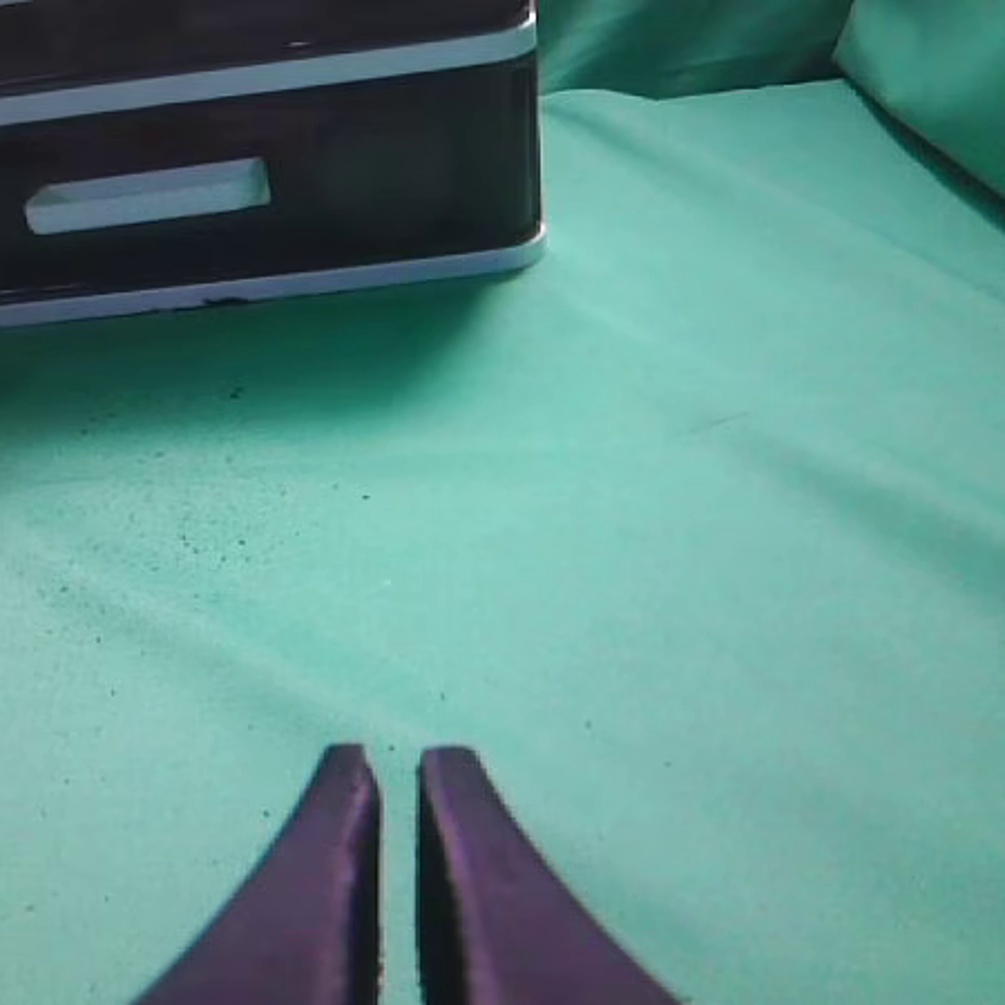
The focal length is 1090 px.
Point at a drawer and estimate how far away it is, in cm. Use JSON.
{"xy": [398, 168], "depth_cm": 46.6}
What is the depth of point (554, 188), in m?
0.550
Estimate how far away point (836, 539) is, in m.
0.321
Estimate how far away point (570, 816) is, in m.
0.260
